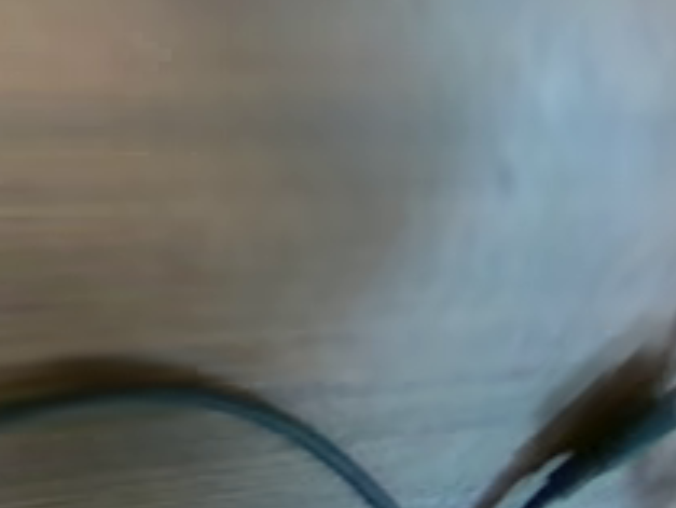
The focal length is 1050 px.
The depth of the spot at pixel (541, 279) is 0.24 m.
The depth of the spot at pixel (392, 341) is 0.23 m.
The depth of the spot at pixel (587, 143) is 0.24 m.
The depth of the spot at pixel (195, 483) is 0.22 m.
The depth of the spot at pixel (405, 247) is 0.22 m.
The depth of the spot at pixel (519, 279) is 0.24 m.
